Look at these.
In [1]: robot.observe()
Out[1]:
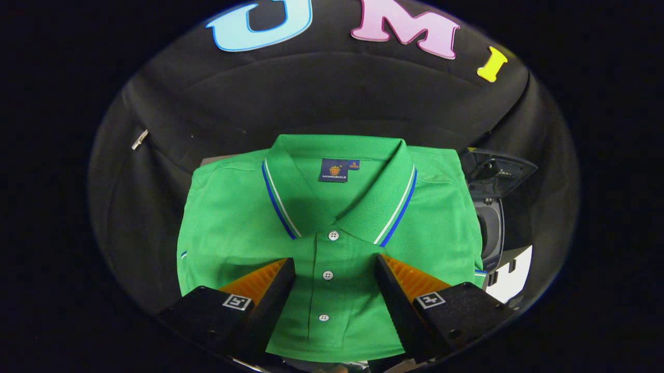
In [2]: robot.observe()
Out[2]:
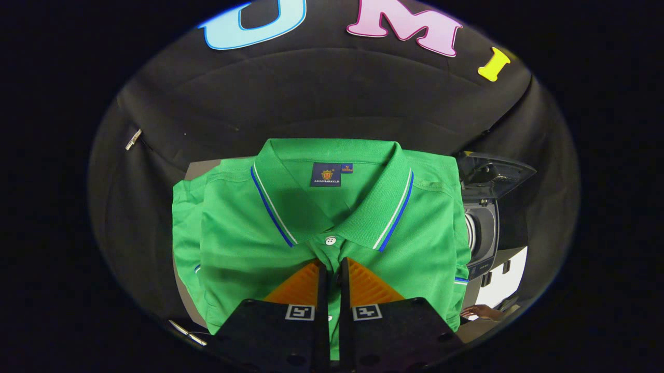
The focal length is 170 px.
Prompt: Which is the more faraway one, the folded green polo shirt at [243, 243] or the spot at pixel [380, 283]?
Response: The folded green polo shirt at [243, 243].

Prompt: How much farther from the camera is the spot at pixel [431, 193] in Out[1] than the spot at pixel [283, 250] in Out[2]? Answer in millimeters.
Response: 28 millimetres.

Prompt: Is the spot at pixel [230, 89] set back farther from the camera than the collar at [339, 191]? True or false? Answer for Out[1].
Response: True.

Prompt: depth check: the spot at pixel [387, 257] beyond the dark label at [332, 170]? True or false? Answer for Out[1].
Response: False.

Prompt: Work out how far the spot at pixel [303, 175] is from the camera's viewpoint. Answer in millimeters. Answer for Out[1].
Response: 183 millimetres.

